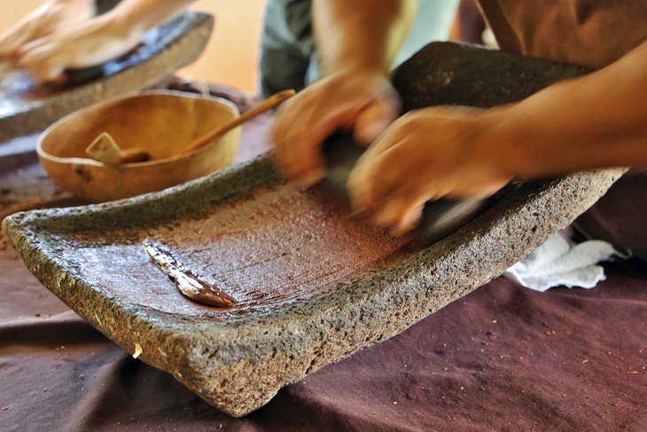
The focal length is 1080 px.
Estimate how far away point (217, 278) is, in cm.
87.4
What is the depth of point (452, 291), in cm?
82.2
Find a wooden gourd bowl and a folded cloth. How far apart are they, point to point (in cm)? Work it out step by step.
Wooden gourd bowl: at (144, 133), depth ≈ 118.8 cm
Folded cloth: at (562, 264), depth ≈ 99.7 cm
Offset in the image plane ≈ 43.7 cm
Depth offset = 118.8 - 99.7 = 19.1 cm
Total distance = √(offset in the image plane² + depth offset²) = √(43.7² + 19.1²) = 47.7 cm
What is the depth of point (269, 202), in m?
0.964
